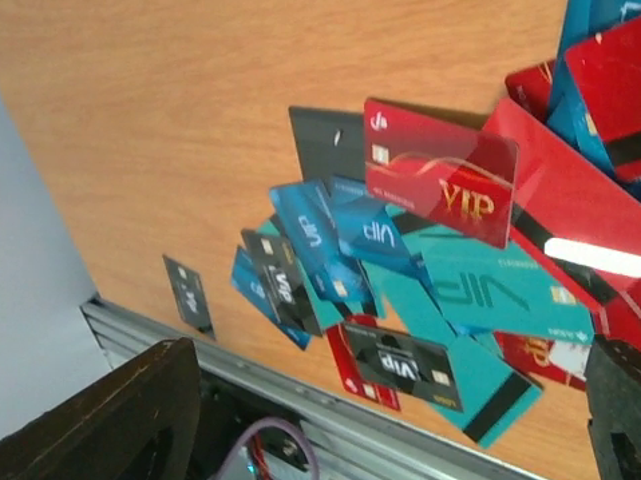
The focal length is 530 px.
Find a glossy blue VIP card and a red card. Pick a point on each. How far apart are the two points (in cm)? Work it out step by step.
Glossy blue VIP card: at (301, 203), depth ≈ 32.8 cm
Red card: at (435, 167), depth ≈ 24.9 cm
Offset in the image plane ≈ 7.9 cm
Depth offset = 32.8 − 24.9 = 7.9 cm
Distance = √(offset in the image plane² + depth offset²) = √(7.9² + 7.9²) = 11.2 cm
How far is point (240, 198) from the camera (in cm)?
36.8
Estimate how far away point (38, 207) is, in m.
0.650
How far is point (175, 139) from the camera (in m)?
0.384
